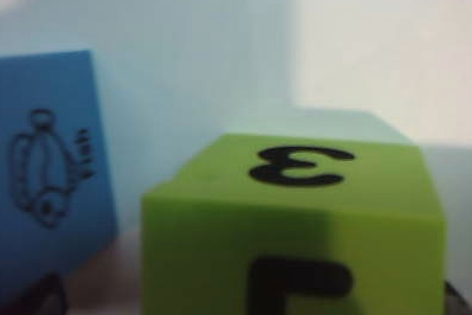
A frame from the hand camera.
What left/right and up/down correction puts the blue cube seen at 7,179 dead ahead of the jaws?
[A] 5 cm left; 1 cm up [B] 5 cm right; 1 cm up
[A]
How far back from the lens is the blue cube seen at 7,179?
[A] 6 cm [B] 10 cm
[B]
